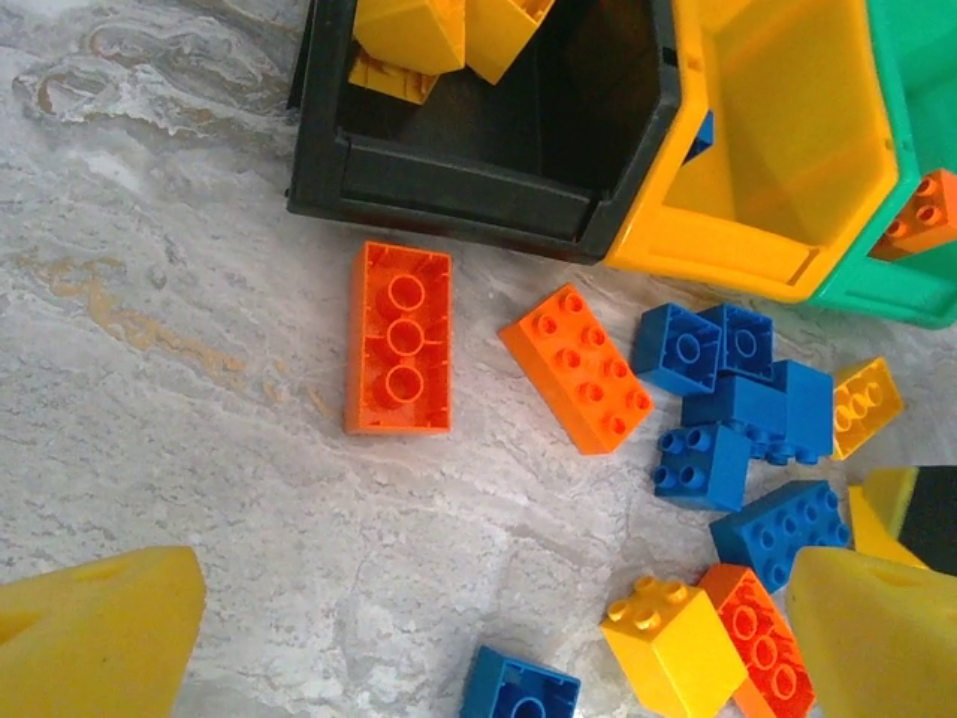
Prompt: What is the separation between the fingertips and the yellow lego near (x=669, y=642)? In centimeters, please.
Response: 14.9 cm

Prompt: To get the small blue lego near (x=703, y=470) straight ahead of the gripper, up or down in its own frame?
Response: down

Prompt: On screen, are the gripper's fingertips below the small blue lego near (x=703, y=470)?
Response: yes

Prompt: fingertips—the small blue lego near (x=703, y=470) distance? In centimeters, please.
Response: 16.9 cm

